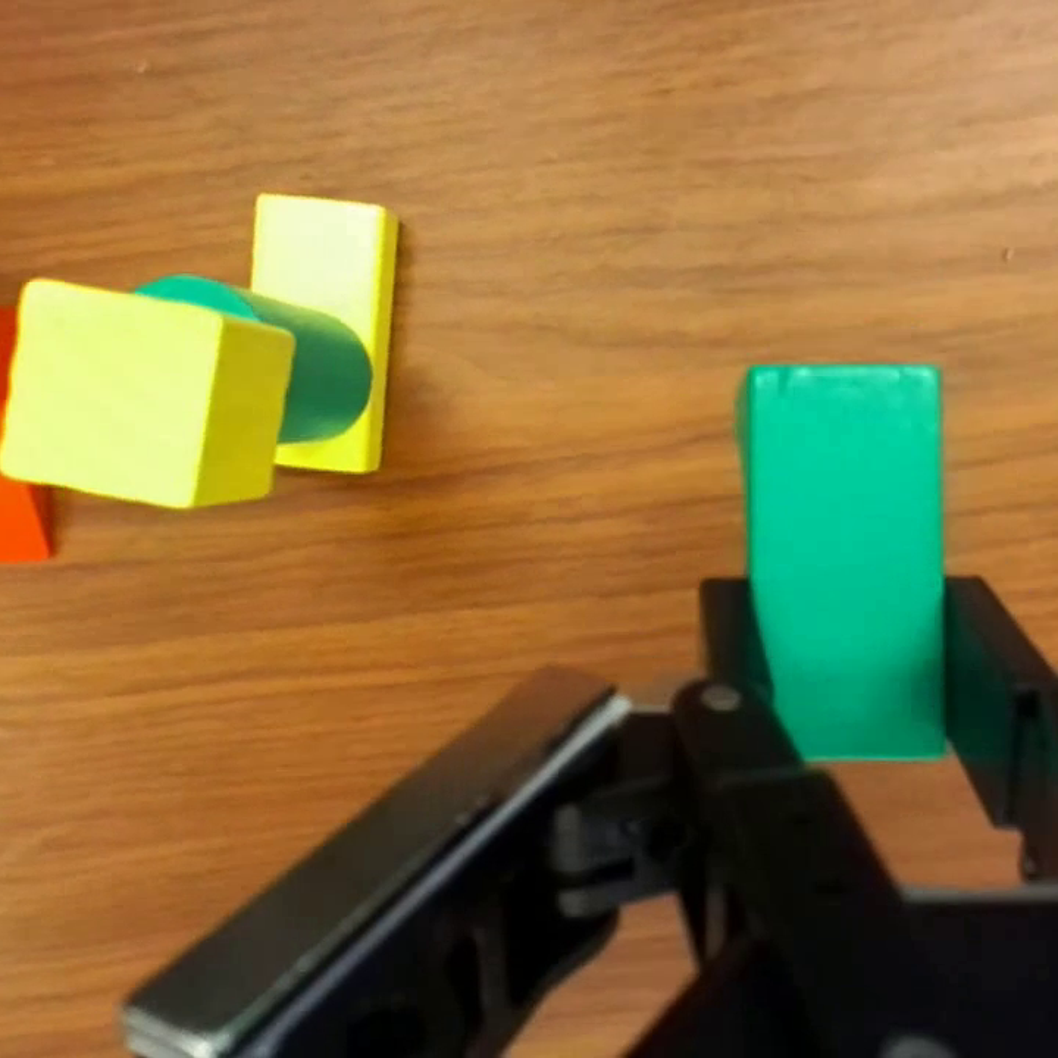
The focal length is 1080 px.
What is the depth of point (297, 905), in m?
0.091
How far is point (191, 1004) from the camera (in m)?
0.081
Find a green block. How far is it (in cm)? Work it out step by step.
Position in the image: (847, 551)
Edges: (838, 364), (848, 759)
Apparent size = sqrt((848 - 838)^2 + (759 - 364)^2) = 395 px
Physical size: about 5.8 cm
Distance = focal length * physical size / apparent size = 1080 * 5.8 / 395 = 15.9 cm
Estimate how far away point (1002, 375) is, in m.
0.247
